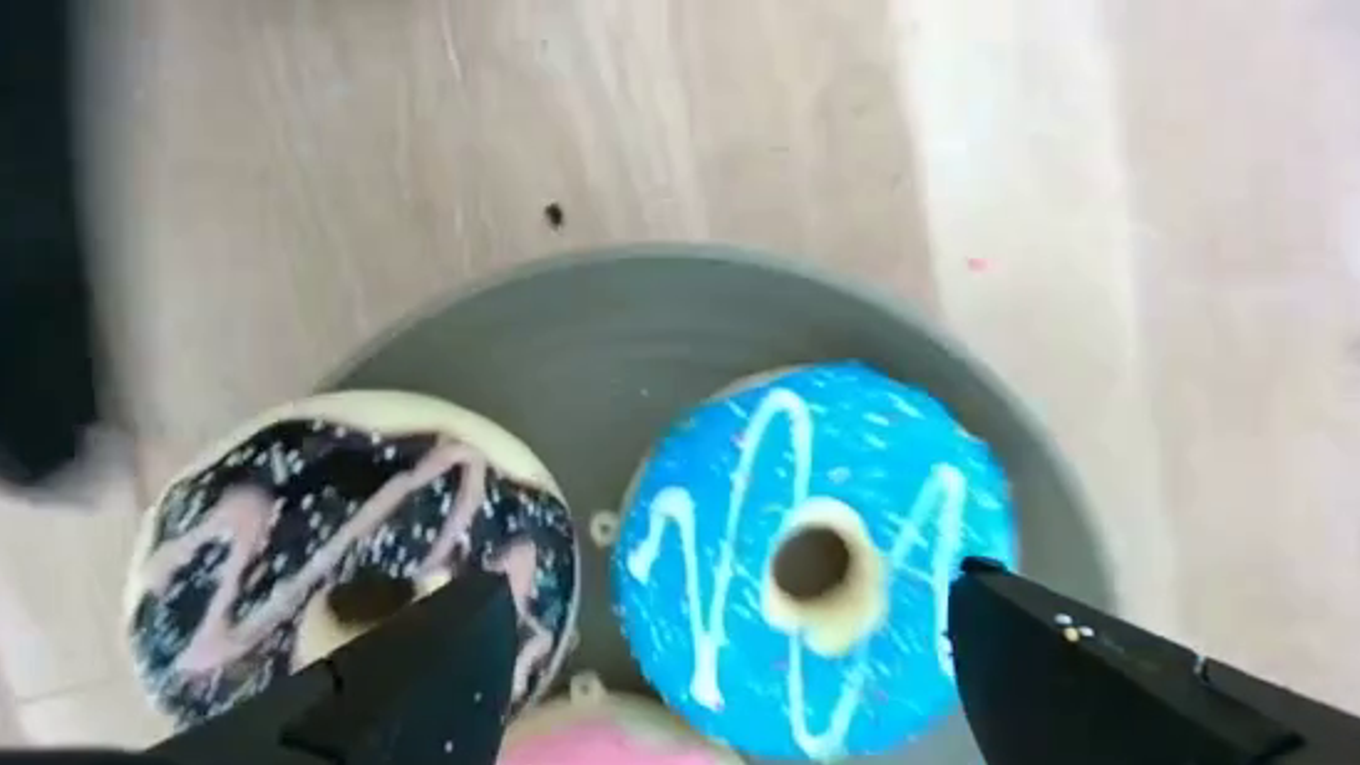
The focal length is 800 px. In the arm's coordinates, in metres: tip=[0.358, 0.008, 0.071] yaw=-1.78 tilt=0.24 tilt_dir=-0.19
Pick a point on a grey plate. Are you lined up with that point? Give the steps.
Grey plate: pixel (591, 344)
Spot straight below the gripper: (715, 531)
Gap right in the picture ~ -0.025 m
Gap up in the picture ~ 0.034 m
Picture right, in the arm's axes = (cos(yaw), sin(yaw)) = (cos(-1.78), sin(-1.78)) = (-0.208, -0.978)
Picture up, in the arm's axes = (-sin(yaw), cos(yaw)) = (0.978, -0.208)
Move = gap right * picture right + gap up * picture up = -0.025 * (-0.208, -0.978) + 0.034 * (0.978, -0.208) = (0.038, 0.017) m
Target = tip + move = (0.358, 0.008) + (0.038, 0.017) = (0.396, 0.025) m
Length of the move = sqrt(0.038**2 + 0.017**2) = 0.042 m
Lined up (within 0.02 m)? 0.042 >= 0.02, so no
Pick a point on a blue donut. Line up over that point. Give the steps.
Blue donut: pixel (825, 448)
Spot straight below the gripper: (715, 531)
Gap right in the picture ~ 0.019 m
Gap up in the picture ~ 0.015 m
Picture right, in the arm's axes = (cos(yaw), sin(yaw)) = (cos(-1.78), sin(-1.78)) = (-0.208, -0.978)
Picture up, in the arm's axes = (-sin(yaw), cos(yaw)) = (0.978, -0.208)
Move = gap right * picture right + gap up * picture up = 0.019 * (-0.208, -0.978) + 0.015 * (0.978, -0.208) = (0.011, -0.022) m
Target = tip + move = (0.358, 0.008) + (0.011, -0.022) = (0.369, -0.014) m
Length of the move = sqrt(0.011**2 + (-0.022)**2) = 0.025 m
Lined up already (within 0.02 m)? 0.025 >= 0.02, so no
